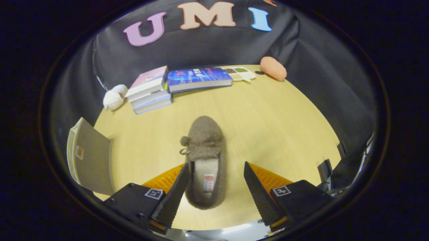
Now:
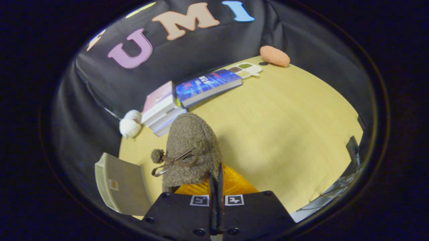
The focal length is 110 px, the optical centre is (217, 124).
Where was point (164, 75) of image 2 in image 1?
[162, 59]
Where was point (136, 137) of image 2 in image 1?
[116, 110]
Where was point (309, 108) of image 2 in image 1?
[288, 122]
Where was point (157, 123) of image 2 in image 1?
[139, 101]
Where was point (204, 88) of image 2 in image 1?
[194, 79]
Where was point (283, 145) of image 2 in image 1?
[251, 148]
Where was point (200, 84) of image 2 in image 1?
[192, 75]
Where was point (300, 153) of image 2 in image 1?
[267, 159]
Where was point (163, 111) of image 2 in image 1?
[148, 90]
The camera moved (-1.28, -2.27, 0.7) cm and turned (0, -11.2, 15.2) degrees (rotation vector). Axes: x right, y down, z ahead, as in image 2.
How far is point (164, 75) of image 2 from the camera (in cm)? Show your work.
Same point in image 1: (162, 59)
Lens distortion: too large to triangulate
Estimated depth ≈ 63.8 cm
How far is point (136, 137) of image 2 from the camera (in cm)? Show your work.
Same point in image 1: (116, 110)
Lens distortion: too large to triangulate
Estimated depth ≈ 48.8 cm
